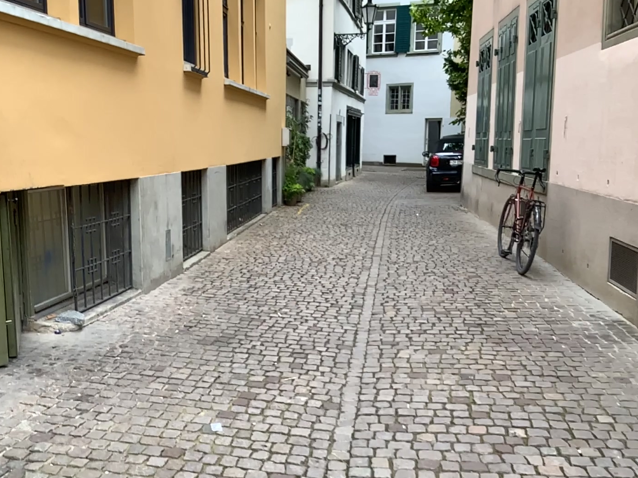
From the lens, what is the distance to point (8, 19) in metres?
4.22

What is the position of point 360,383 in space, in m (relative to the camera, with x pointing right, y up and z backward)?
(0.24, -0.85, -4.33)

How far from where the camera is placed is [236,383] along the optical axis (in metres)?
4.27

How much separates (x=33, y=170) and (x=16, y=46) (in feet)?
2.45

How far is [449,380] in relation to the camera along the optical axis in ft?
14.3

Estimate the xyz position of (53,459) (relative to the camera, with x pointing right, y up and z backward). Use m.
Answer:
(-1.17, -0.97, -3.14)

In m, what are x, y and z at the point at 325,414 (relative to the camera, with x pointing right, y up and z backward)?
(0.04, -0.93, -3.86)

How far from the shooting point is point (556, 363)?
470cm

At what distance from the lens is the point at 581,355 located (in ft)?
16.0

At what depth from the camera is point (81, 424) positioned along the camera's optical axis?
3.53 m

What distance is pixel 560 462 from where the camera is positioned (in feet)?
10.8

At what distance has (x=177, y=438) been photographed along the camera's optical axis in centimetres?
347

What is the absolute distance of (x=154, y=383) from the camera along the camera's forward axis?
4190 millimetres
